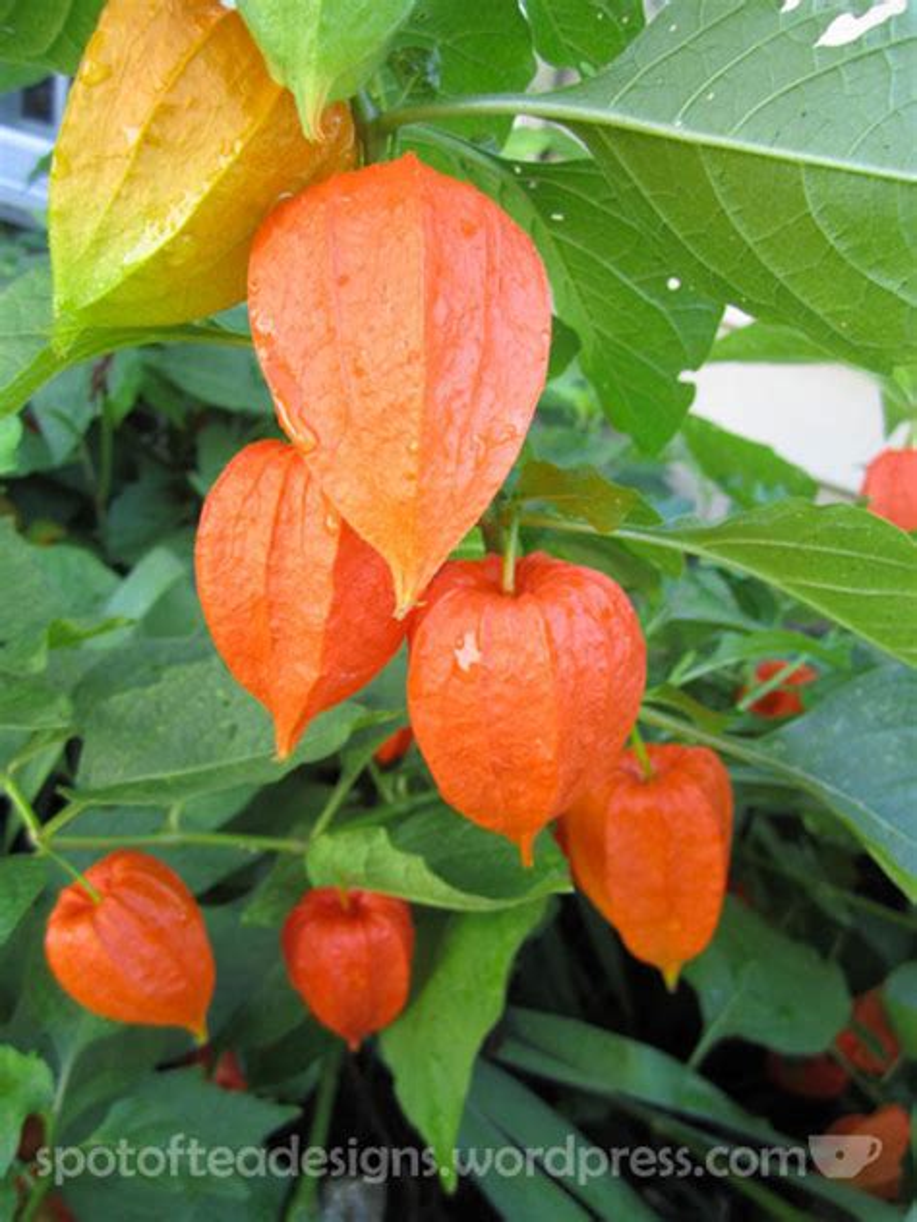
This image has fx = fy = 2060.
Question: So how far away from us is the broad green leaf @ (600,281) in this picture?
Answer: 36.6cm

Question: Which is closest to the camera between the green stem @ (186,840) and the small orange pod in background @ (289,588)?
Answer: the small orange pod in background

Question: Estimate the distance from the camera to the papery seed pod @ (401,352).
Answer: 27.3cm

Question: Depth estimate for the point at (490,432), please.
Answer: 27.7cm

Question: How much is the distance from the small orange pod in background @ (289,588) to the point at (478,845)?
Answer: 13.6cm

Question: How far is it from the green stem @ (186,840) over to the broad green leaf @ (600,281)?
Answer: 14.2cm

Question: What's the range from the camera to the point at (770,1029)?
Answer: 47.6cm

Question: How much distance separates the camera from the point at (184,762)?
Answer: 38.6cm

